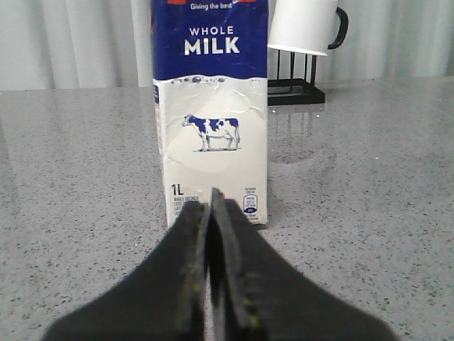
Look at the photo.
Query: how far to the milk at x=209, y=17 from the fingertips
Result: Around 16.5 centimetres, I'd say.
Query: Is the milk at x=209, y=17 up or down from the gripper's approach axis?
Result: Move up.
